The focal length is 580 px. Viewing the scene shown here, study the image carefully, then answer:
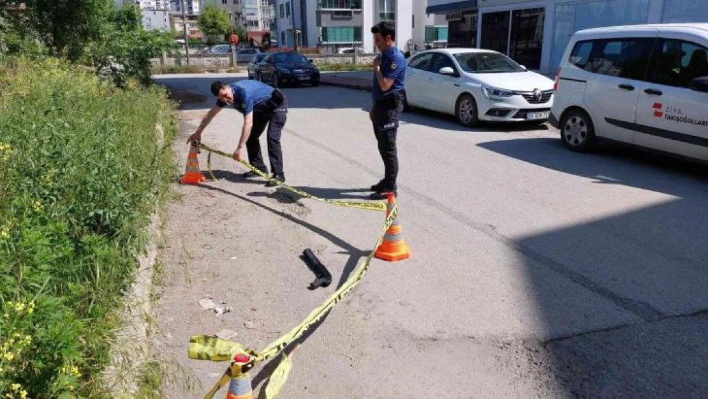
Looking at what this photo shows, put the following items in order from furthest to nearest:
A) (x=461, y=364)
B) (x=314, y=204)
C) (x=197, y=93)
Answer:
(x=197, y=93) → (x=314, y=204) → (x=461, y=364)

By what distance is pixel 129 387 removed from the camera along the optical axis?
2969 millimetres

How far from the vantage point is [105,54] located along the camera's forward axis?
14148 mm

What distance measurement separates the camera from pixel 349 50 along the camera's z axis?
192 ft

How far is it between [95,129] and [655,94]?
685 centimetres

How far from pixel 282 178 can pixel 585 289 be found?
13.7 feet

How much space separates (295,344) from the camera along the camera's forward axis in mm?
3658

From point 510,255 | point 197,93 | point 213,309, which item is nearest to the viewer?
point 213,309

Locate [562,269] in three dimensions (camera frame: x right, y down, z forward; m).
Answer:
(1.70, 0.57, 4.69)

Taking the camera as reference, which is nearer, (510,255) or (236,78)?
(510,255)

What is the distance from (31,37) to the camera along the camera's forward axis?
526 inches

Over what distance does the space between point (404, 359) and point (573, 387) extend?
3.16 feet

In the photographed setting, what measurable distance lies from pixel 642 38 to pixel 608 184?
7.63 feet

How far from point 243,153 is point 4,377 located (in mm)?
7169

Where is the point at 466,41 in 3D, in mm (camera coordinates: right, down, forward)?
(5753, -8051, 29500)

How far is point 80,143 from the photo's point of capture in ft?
16.5

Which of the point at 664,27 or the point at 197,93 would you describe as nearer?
the point at 664,27

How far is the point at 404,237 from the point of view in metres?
5.50

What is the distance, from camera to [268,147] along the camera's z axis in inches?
289

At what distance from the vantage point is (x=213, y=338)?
273 centimetres

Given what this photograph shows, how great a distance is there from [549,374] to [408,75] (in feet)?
36.0

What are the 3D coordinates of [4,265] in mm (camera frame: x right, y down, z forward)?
(-1856, 349, 3068)

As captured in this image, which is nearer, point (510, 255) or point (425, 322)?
point (425, 322)
